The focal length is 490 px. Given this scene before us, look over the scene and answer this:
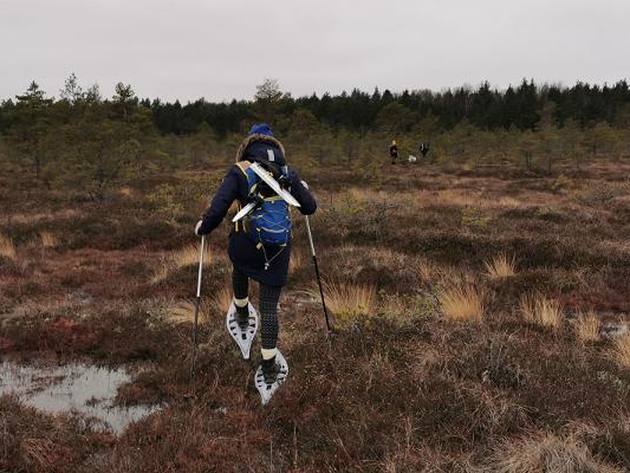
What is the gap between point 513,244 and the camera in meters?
10.2

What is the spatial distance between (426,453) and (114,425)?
2.55 meters

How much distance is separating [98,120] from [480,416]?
1965 cm

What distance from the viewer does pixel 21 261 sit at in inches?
390

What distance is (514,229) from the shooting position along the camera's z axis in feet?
39.0

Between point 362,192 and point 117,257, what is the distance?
11.8m

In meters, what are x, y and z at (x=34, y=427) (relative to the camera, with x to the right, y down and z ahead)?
(-2.11, 1.44, 3.68)

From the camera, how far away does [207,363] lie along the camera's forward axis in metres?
5.03

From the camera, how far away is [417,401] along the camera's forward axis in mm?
3794

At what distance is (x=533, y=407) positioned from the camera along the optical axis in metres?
3.67

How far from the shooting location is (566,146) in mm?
36119

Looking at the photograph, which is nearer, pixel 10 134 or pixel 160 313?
pixel 160 313

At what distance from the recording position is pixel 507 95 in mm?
78061

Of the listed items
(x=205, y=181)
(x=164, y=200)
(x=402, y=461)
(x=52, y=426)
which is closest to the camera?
(x=402, y=461)

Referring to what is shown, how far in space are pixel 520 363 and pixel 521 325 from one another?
1855 millimetres

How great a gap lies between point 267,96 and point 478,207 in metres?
30.5

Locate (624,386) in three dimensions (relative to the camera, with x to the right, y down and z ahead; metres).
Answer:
(2.56, 1.24, 4.13)

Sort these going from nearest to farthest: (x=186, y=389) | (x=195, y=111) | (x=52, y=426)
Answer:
(x=52, y=426) < (x=186, y=389) < (x=195, y=111)

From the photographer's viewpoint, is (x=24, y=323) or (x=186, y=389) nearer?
(x=186, y=389)

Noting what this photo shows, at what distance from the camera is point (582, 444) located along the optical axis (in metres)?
3.18

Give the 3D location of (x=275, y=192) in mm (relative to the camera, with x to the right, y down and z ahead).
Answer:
(-341, -386, 4291)

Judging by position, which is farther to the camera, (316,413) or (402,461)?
(316,413)

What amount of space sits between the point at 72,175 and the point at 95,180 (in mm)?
841
